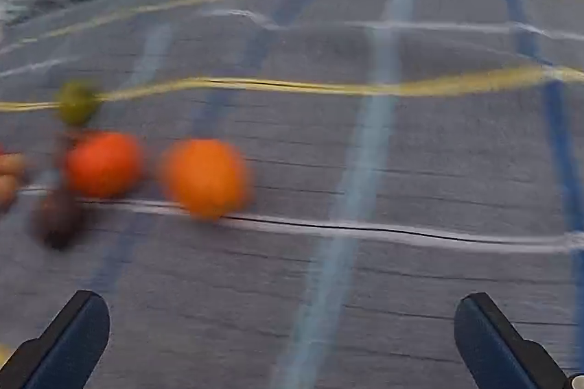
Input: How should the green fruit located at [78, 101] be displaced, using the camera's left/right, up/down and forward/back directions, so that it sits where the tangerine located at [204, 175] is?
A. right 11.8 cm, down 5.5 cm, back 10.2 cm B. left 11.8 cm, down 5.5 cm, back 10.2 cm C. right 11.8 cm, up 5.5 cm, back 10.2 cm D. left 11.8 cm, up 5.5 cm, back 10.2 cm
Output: A
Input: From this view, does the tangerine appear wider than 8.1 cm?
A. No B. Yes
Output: A
